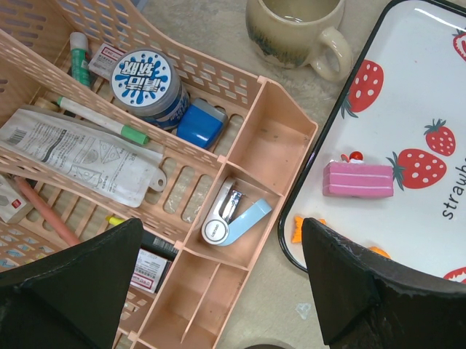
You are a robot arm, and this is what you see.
Q: Across the image, toward the pink sweet, which way does the peach desk organizer at (263,147) need to go? Left or right?
A: Right
Q: Quick check: if the gripper pushes 8 cm straight ahead, do the fingertips go beyond the pink sweet?
A: No
